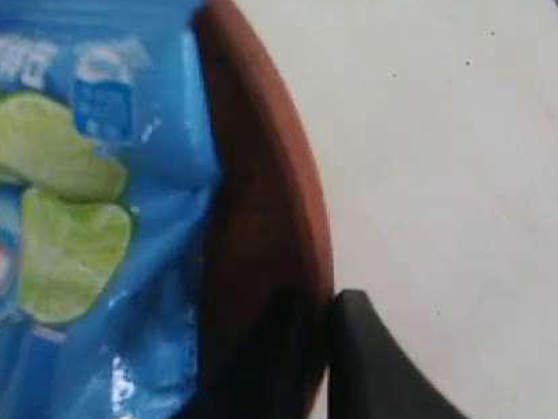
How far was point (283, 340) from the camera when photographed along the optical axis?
0.315 ft

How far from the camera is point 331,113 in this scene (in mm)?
271

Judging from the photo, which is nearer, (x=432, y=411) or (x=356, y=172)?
(x=432, y=411)

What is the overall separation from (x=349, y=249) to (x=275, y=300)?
166mm

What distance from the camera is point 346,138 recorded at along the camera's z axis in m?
0.27

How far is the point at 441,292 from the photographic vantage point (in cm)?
29.2

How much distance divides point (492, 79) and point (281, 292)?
0.23 meters

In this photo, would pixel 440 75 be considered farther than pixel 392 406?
Yes

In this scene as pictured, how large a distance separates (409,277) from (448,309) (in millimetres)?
25

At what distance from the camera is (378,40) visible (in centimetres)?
28.0

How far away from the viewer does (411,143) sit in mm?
286

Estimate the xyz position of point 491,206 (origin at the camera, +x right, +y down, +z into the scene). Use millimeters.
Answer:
(98, -2, 303)

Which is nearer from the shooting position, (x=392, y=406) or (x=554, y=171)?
(x=392, y=406)

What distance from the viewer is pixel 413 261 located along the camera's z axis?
0.29 meters

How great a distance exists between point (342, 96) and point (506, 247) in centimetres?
10.8

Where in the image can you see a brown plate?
[262,198]

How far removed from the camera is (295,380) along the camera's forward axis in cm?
8.7

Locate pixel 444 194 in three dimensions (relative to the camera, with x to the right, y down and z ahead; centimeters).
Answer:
(7.4, -0.7, 29.3)
